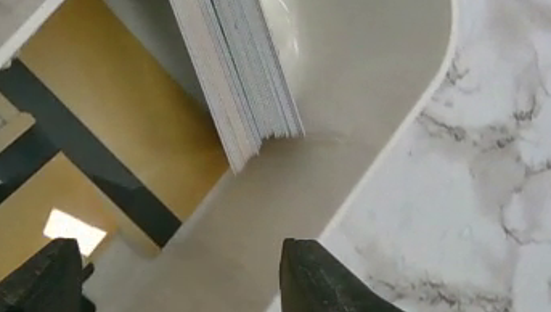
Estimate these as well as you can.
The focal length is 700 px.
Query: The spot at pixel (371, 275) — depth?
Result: 317 millimetres
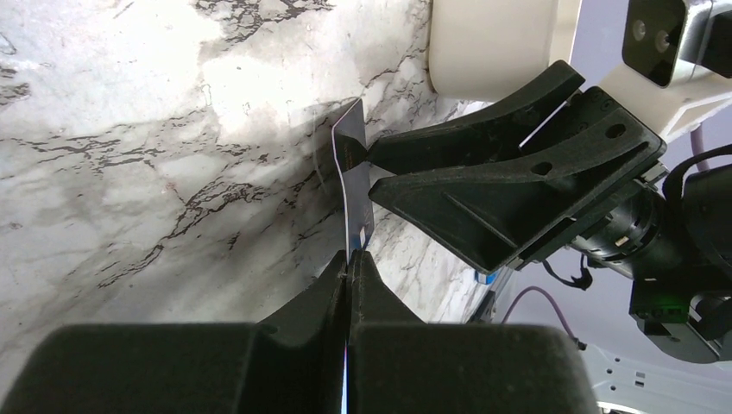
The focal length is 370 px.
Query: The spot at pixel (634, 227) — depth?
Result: 209 millimetres
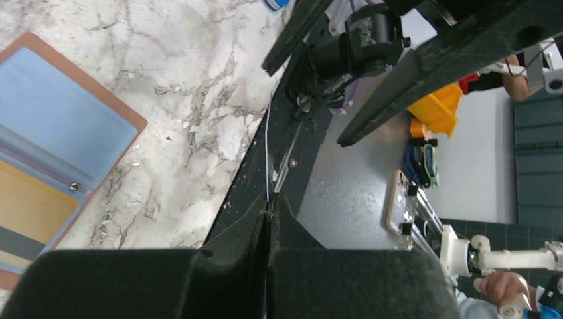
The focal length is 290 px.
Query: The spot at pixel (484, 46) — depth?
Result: 108 millimetres
